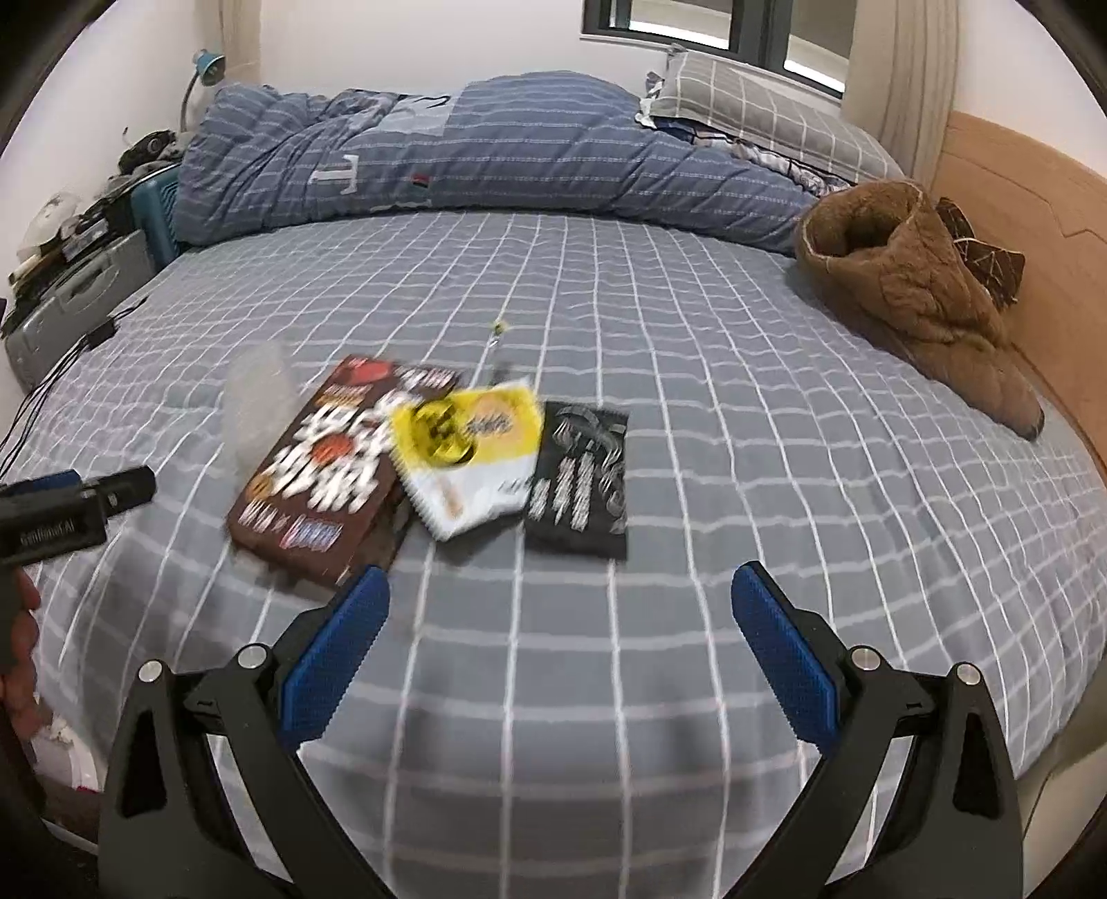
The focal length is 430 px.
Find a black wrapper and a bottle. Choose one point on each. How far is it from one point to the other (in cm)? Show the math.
Black wrapper: pixel (582, 478), depth: about 25.0 cm
Bottle: pixel (257, 402), depth: about 26.0 cm
Gap in the image plane: about 24.8 cm
Depth gap = 26.0 - 25.0 = 1.0 cm
Total distance = sqrt(gap in the image plane^2 + depth gap^2) = sqrt(24.8^2 + 1.0^2) = 24.8 cm
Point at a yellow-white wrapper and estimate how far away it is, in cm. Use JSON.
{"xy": [471, 450], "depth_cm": 23.6}
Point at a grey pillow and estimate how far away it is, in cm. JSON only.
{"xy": [762, 118], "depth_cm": 60.9}
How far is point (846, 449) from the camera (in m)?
0.303
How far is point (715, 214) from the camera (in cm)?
68.4
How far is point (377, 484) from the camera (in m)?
0.196
